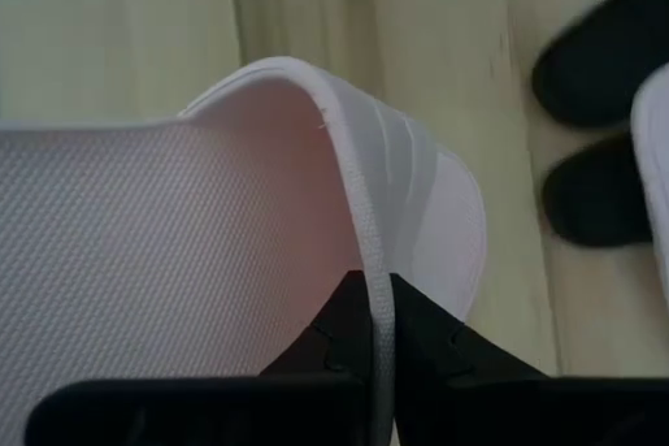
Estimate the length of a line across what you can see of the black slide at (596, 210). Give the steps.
Actual size ≈ 7.4 cm
Edge pixels: (582, 150), (604, 245)
Size in pixels = √((604 - 582)² + (245 - 150)²) = 98 px
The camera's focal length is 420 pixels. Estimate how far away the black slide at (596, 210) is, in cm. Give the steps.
Depth = focal length × actual size / size in pixels = 420 × 7.4 / 98 = 31.7 cm
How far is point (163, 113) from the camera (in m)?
0.266
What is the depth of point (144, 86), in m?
0.270
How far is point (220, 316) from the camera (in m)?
0.151
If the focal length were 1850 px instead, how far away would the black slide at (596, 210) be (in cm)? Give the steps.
Depth = focal length × actual size / size in pixels = 1850 × 7.4 / 98 = 139.7 cm
